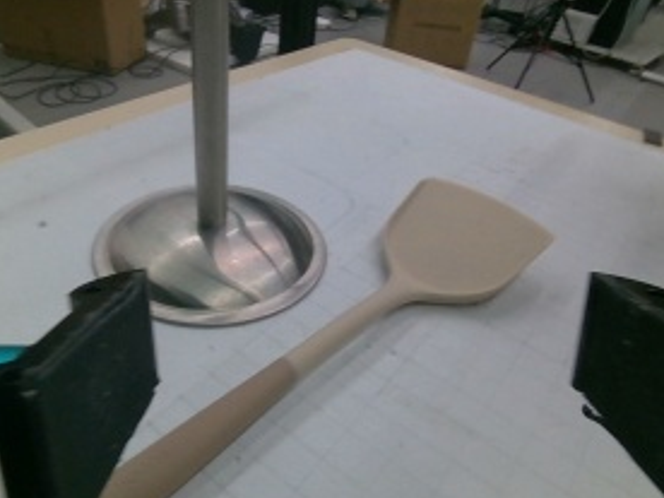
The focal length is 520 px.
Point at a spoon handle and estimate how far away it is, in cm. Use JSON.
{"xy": [155, 472], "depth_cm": 21.1}
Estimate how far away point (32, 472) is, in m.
0.062
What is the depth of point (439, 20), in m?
2.624
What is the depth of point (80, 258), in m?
0.321
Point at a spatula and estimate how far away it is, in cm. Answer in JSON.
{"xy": [463, 241], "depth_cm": 35.0}
